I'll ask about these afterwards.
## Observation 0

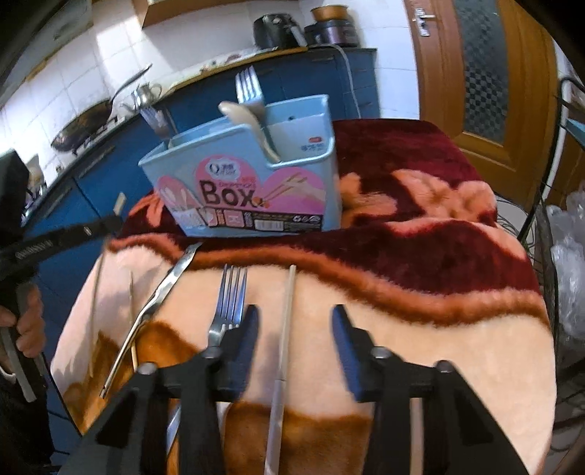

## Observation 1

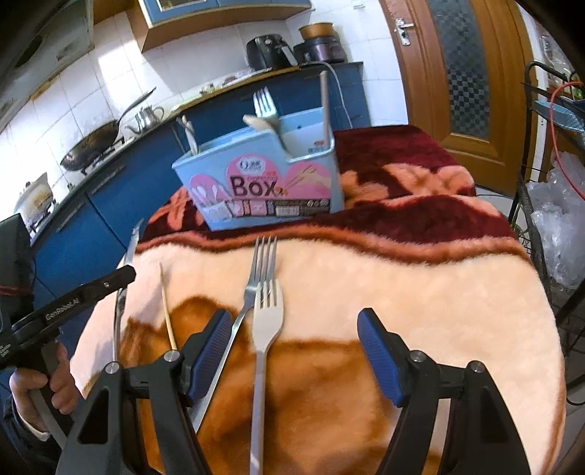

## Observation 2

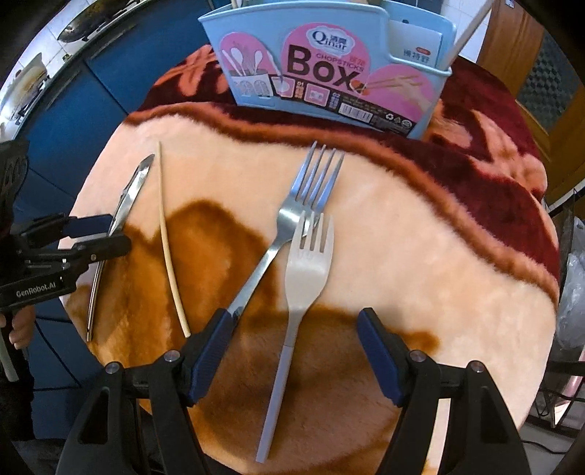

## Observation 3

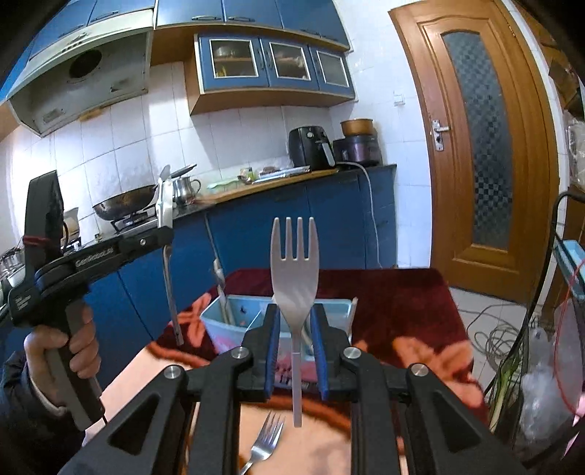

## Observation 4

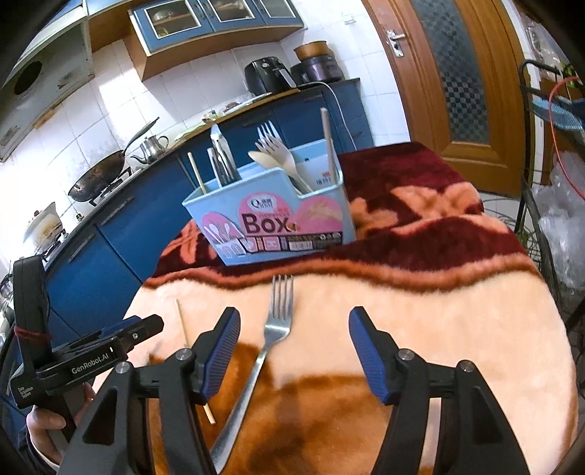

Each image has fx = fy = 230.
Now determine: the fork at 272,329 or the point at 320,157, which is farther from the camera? point at 320,157
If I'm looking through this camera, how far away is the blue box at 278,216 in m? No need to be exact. 0.23
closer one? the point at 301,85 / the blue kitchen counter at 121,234 blue kitchen counter at 121,234
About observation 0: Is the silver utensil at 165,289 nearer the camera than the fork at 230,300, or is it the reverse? fork
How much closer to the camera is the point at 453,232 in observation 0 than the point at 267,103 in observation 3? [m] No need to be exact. 1.05
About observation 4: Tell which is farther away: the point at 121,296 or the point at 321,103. point at 321,103
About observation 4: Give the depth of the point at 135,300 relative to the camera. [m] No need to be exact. 0.34
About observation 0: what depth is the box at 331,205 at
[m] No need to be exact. 0.18
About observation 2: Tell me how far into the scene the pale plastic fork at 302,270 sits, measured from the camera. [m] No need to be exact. 0.13
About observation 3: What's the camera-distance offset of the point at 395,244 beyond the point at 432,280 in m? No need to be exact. 1.14
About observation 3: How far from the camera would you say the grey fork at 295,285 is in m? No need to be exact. 0.12
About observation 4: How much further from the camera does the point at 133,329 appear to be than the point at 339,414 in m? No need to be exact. 0.03
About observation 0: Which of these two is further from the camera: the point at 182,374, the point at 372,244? point at 372,244
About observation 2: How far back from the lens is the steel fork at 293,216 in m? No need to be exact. 0.14
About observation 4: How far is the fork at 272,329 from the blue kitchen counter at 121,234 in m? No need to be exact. 0.71
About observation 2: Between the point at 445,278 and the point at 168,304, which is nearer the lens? point at 445,278
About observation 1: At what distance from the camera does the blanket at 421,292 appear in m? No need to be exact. 0.14
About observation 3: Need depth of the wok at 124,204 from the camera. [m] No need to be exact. 0.68
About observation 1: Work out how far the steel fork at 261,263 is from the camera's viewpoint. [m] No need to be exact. 0.20
